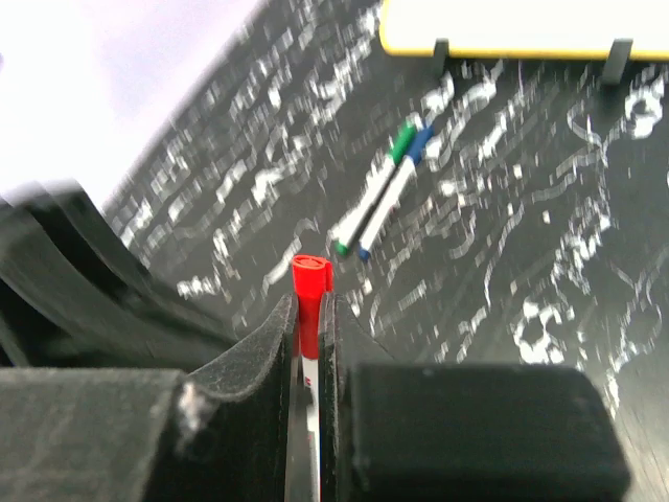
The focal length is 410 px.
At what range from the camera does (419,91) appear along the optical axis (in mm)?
420

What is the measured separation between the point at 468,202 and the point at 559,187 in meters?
0.067

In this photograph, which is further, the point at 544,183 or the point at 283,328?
the point at 544,183

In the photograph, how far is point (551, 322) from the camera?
27.2 centimetres

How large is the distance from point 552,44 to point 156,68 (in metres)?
0.524

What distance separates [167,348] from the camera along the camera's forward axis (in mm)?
137

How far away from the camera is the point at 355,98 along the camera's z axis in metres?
0.458

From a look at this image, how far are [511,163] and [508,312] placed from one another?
0.128 metres

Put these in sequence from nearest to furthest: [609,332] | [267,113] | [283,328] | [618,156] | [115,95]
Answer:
[283,328] < [609,332] < [618,156] < [267,113] < [115,95]

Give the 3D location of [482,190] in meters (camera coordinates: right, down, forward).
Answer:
(0.122, -0.053, 0.339)

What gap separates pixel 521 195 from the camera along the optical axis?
1.056ft

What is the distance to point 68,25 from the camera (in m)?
0.507

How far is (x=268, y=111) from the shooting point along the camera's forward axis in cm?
51.9

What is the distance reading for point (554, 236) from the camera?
29.6 centimetres

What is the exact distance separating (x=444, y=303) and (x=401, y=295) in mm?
35

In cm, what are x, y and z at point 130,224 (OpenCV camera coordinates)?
(-27.1, -4.0, 54.1)

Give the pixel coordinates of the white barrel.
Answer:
(310,377)

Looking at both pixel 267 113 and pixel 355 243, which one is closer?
pixel 355 243
